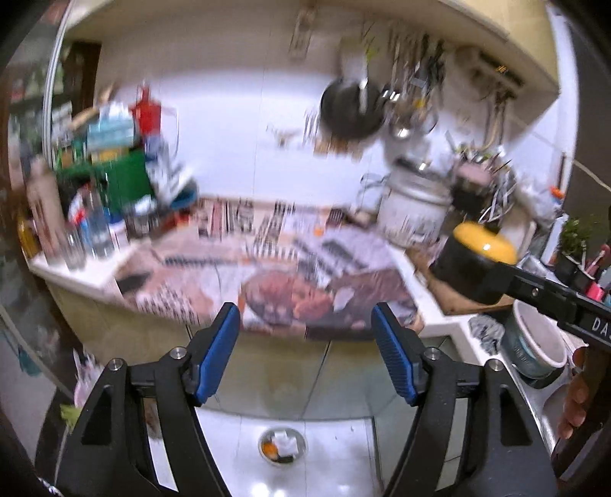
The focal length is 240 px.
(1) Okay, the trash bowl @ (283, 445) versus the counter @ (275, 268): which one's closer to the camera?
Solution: The counter
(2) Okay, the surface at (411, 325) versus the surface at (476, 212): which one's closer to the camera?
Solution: The surface at (411, 325)
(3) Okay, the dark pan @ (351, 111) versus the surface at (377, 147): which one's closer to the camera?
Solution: The dark pan @ (351, 111)
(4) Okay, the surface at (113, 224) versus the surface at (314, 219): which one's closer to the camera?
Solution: The surface at (113, 224)
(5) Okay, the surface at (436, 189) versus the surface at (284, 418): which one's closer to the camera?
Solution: The surface at (436, 189)
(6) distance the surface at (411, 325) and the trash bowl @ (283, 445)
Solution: 0.743 m
